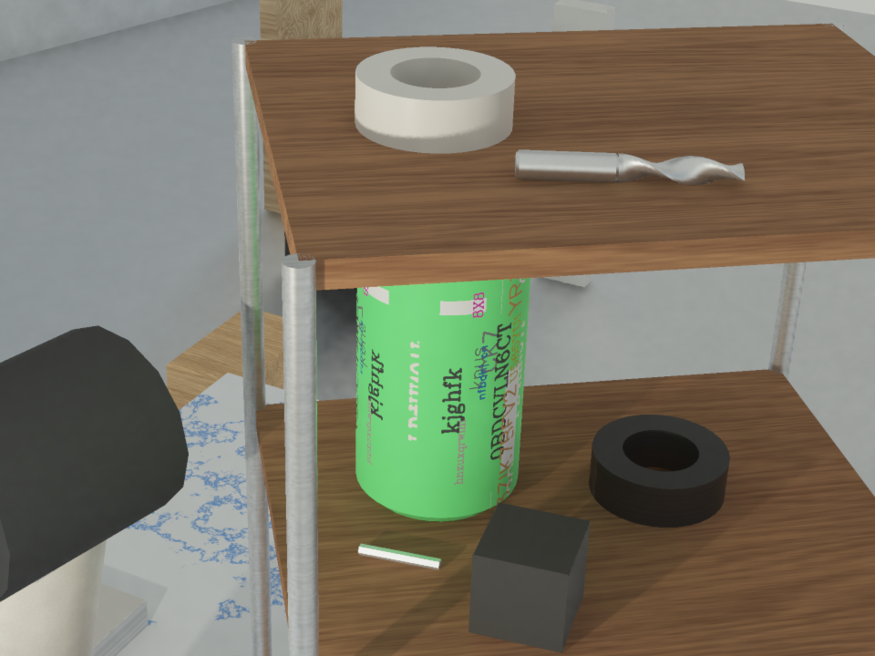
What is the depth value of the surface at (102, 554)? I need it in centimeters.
about 64.9 cm

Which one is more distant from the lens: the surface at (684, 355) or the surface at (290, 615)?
the surface at (684, 355)

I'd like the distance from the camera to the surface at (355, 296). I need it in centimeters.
about 303.3 cm

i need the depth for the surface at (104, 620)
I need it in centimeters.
about 109.2 cm

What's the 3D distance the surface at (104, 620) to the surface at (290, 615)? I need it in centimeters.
about 61.0 cm

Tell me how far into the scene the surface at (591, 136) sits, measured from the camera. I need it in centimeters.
about 55.6 cm

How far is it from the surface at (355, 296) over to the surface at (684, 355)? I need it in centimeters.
about 63.9 cm

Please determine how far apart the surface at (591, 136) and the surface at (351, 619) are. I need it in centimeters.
about 19.8 cm

